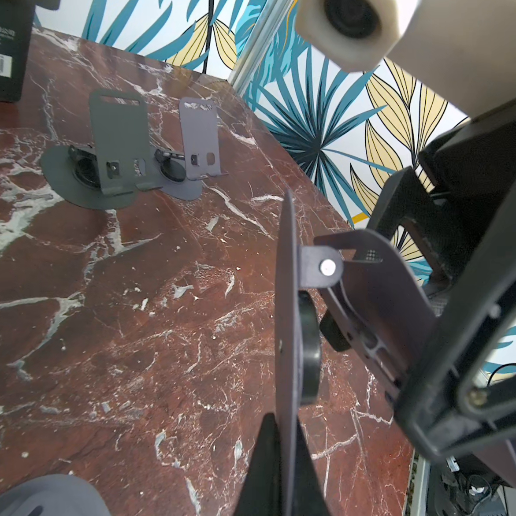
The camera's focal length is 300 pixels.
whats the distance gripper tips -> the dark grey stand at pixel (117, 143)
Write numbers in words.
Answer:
eleven inches
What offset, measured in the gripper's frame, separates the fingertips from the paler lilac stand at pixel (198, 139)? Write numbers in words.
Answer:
four inches left; two inches up; twelve inches forward
